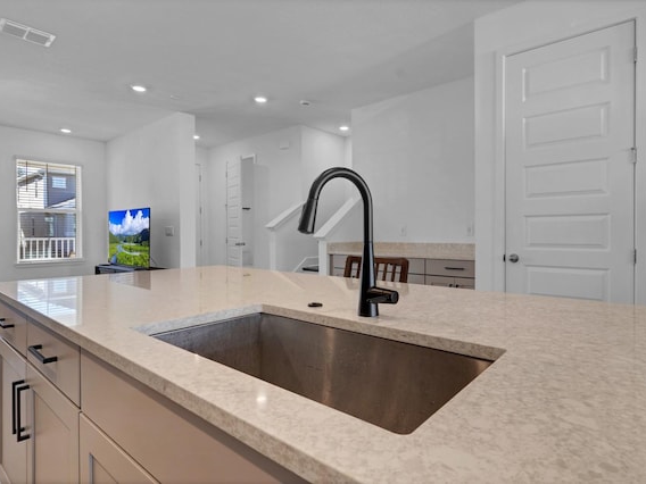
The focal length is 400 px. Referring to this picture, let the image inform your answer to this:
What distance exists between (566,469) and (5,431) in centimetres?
193

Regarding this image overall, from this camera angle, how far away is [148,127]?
5647mm

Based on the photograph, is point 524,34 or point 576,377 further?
point 524,34

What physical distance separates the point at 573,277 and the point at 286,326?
2.17m

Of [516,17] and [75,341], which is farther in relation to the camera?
[516,17]

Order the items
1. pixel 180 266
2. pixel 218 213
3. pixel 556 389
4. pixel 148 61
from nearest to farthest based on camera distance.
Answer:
pixel 556 389, pixel 148 61, pixel 180 266, pixel 218 213

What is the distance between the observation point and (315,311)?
3.40ft

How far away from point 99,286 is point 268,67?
2.85 meters

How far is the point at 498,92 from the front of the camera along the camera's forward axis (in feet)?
8.99

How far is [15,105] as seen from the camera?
475cm

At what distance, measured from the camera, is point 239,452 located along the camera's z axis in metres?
0.48

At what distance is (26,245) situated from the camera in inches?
234

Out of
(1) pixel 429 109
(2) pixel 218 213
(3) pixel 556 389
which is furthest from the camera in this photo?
(2) pixel 218 213

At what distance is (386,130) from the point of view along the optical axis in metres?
4.65

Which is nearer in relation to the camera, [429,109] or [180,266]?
[429,109]

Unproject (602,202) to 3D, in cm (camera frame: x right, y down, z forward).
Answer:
(167, -23, 235)

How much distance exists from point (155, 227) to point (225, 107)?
1.93 meters

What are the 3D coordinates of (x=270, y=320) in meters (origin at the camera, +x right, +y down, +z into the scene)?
(-0.15, 0.22, 1.13)

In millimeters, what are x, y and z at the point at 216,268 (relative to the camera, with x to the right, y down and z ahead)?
(-565, 142, 2148)

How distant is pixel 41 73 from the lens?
383cm

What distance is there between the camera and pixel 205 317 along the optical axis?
1028 mm

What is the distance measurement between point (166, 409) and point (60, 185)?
6930 mm

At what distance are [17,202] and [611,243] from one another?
702 centimetres
